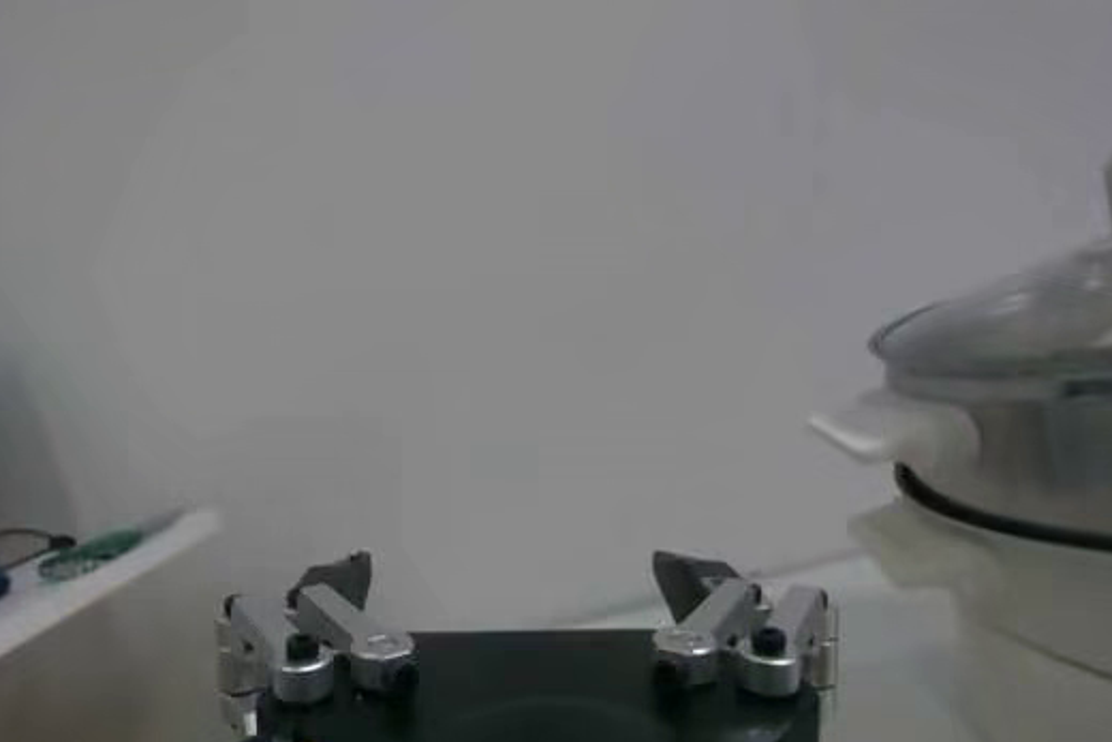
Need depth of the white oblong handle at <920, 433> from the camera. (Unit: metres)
0.292 m.
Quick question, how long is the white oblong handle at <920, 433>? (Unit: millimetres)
79 mm.
